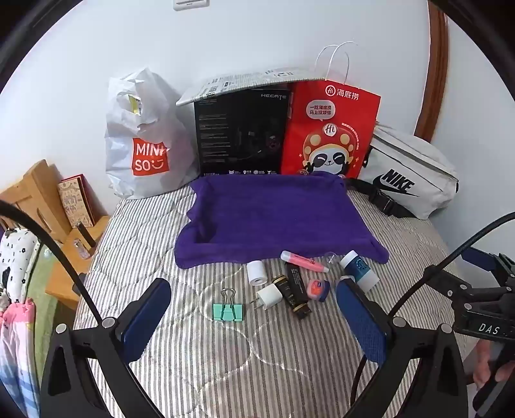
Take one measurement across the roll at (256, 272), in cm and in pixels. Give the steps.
Real span: about 4.1 cm
Endpoints: (254, 260), (259, 285)
Span in pixels = sqrt((259 - 254)^2 + (285 - 260)^2) = 25 px
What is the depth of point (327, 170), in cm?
48.3
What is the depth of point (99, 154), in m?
0.48
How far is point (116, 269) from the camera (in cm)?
30.2
